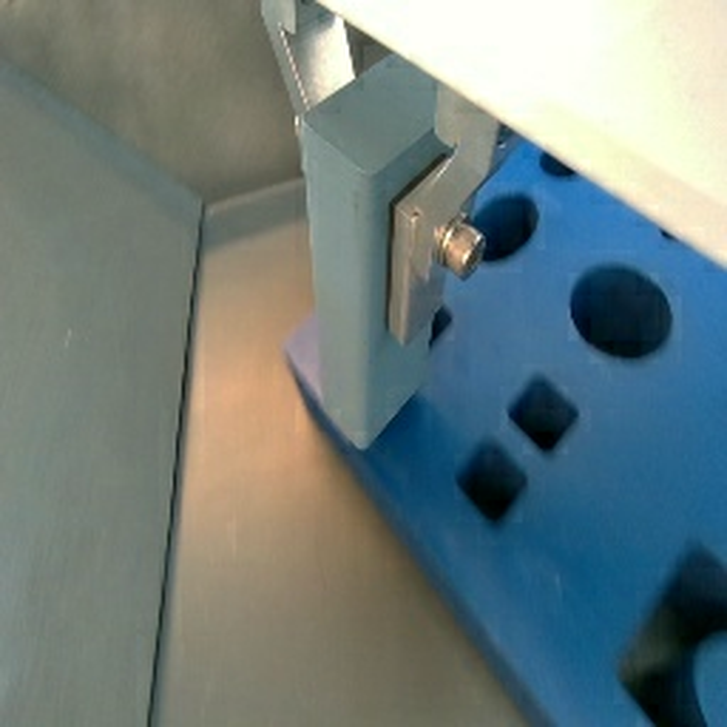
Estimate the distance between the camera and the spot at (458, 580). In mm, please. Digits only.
167
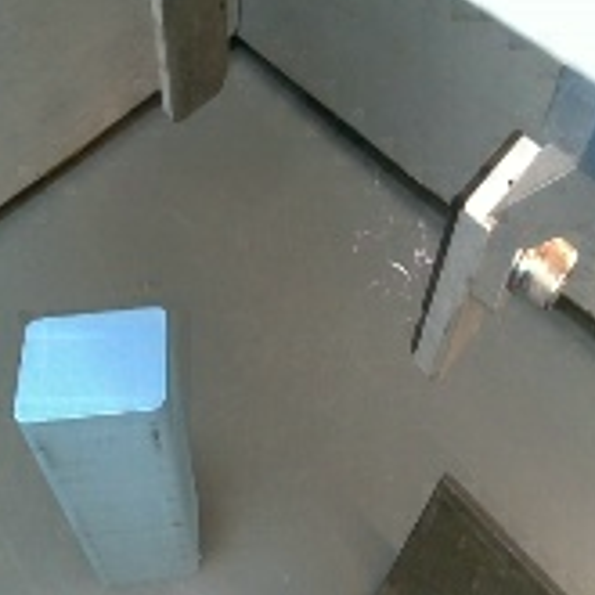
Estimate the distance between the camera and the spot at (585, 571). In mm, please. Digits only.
235
